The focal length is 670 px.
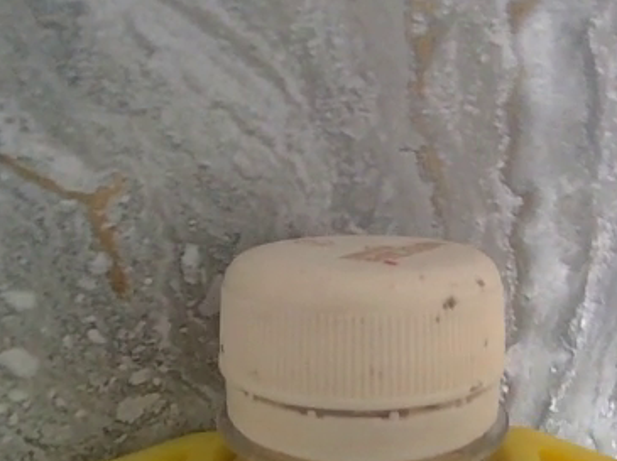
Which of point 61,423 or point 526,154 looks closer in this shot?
point 61,423

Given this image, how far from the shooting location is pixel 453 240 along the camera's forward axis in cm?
10.4

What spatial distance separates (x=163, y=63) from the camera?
0.254 ft

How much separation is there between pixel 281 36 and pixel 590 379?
93mm

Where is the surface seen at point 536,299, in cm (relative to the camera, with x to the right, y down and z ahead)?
(4.1, 1.2, 11.6)

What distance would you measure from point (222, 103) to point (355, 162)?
0.069 feet

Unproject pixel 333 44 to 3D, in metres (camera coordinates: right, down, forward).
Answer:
(0.003, -0.024, 0.086)

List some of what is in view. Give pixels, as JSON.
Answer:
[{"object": "small clear bottle", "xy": [362, 370]}]

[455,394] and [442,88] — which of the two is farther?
[442,88]

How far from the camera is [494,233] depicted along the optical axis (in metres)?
0.11

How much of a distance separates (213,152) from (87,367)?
0.099 ft

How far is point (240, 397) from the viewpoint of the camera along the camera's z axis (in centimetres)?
7.1

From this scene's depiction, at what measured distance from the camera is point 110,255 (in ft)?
0.26

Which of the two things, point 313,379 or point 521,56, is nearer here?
point 313,379

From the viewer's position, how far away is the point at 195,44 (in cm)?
7.8

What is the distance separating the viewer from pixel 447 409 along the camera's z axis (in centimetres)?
6.8

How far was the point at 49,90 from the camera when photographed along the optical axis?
2.86 inches

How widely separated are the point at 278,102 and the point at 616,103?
0.07 m
